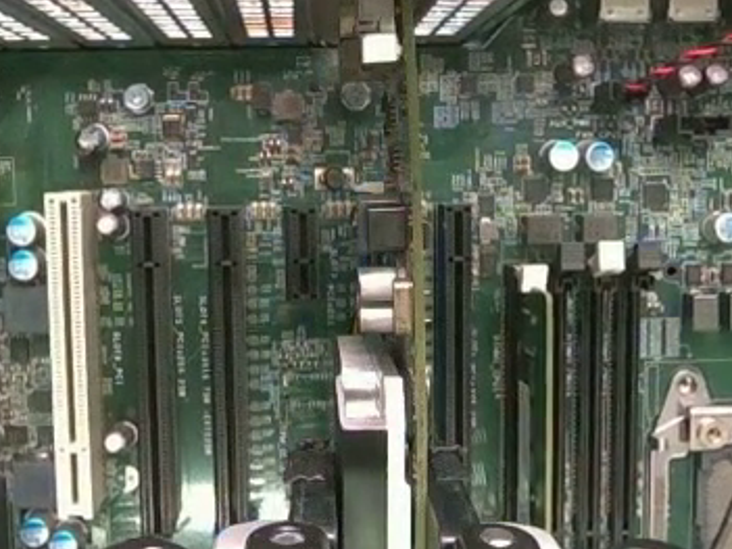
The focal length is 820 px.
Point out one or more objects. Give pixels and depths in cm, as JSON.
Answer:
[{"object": "gpu", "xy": [376, 449], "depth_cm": 13.5}]

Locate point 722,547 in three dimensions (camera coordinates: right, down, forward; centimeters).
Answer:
(10.1, 7.7, 24.2)

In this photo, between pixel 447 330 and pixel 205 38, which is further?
pixel 447 330

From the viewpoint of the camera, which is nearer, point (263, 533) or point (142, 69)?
point (263, 533)

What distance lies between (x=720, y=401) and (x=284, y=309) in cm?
12.6

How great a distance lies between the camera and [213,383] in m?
0.226

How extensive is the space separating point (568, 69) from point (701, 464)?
0.116 metres

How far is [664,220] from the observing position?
231mm

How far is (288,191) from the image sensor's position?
0.730 feet

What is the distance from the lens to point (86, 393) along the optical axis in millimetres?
212

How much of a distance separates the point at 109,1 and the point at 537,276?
120mm

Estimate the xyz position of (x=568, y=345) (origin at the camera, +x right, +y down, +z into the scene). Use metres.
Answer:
(0.056, 0.019, 0.232)

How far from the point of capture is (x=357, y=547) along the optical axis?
0.135 m

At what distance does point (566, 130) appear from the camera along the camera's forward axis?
22.6cm

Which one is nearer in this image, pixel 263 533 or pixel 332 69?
pixel 263 533

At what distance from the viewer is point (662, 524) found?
0.241 meters

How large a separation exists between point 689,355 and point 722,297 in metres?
0.019

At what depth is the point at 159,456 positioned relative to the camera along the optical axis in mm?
226
